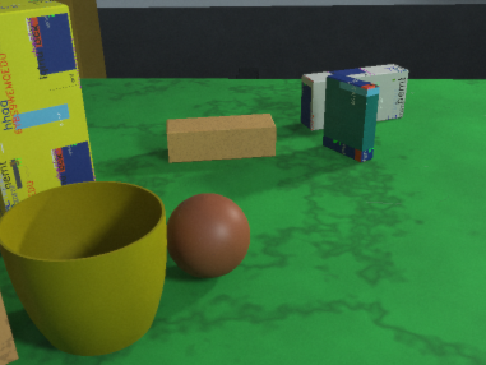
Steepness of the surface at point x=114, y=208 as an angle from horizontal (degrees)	87°
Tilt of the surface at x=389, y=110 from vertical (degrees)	0°
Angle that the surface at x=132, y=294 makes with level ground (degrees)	83°
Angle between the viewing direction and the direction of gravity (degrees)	65°
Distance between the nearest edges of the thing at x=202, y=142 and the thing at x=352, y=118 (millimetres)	36 millimeters
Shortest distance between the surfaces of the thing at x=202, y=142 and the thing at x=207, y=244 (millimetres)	114 millimeters
